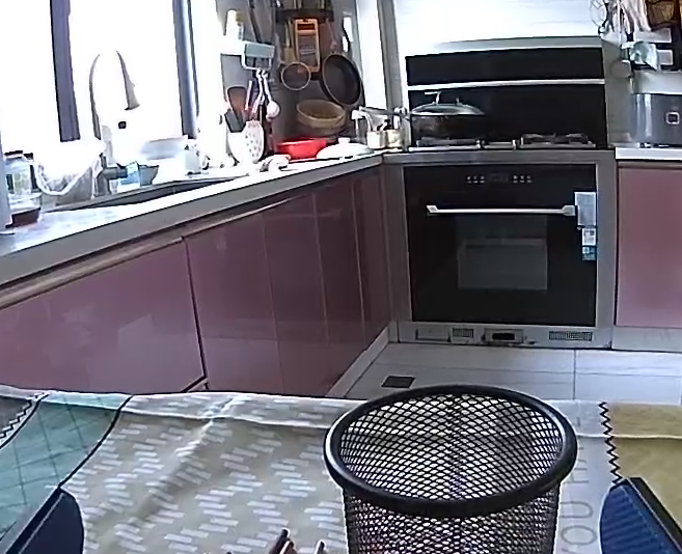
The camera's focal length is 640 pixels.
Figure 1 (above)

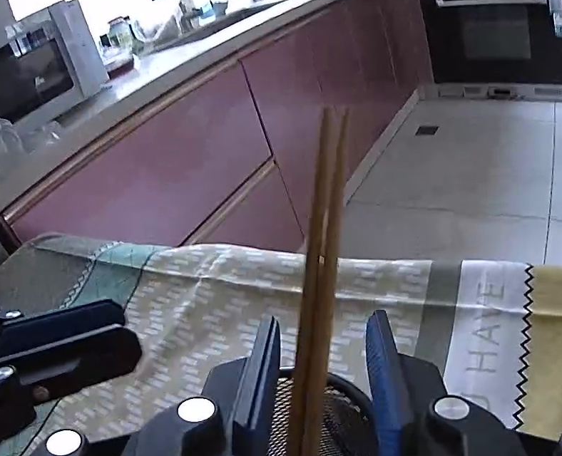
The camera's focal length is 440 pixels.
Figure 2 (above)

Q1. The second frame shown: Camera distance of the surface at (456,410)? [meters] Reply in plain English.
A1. The surface at (456,410) appears at a camera distance of 0.07 meters.

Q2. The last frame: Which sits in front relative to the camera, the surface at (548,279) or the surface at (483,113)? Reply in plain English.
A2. Of the surface at (548,279) and the surface at (483,113), the lower depth value goes to the surface at (548,279).

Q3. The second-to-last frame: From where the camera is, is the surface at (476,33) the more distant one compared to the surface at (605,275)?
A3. Yep

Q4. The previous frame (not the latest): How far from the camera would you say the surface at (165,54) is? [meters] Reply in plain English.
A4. The surface at (165,54) has a depth from the camera of 2.36 meters.

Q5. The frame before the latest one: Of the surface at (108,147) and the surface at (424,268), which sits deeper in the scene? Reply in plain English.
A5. Of the pair the surface at (108,147) and the surface at (424,268), the one farther out is the surface at (424,268).

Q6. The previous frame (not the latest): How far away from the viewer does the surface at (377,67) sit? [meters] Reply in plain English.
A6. The surface at (377,67) has a depth from the camera of 2.92 meters.

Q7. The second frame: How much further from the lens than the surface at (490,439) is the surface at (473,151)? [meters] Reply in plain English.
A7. Seen from the camera, the surface at (473,151) lies further off than the surface at (490,439) by about 1.72 meters.

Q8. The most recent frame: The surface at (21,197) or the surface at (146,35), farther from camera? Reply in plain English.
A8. Comparing the surface at (21,197) with the surface at (146,35), the object at greater depth is the surface at (146,35).

